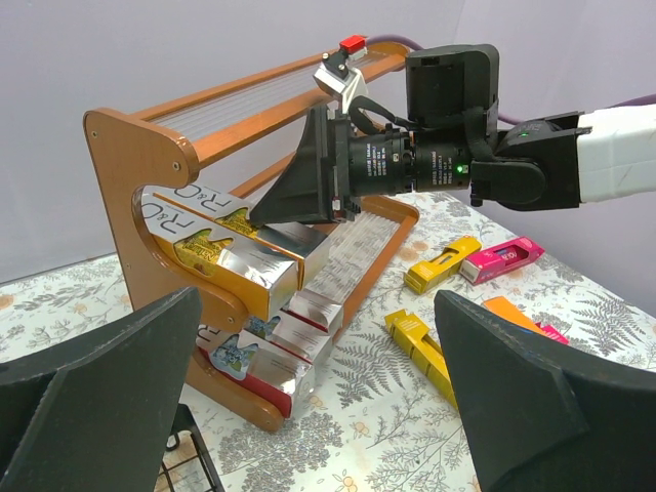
**Is the magenta carton @ [488, 263] less wide than 4 inches?
[A] No [B] Yes**
[B]

**relative to the camera, is the magenta carton @ [488, 263] farther or closer than the silver-and-gold toothpaste carton @ [258, 274]?
[A] farther [B] closer**
[A]

**Which horizontal direction in the frame leads the silver-and-gold toothpaste carton @ [258, 274] to the magenta carton @ [488, 263]?
[A] right [B] left**
[A]

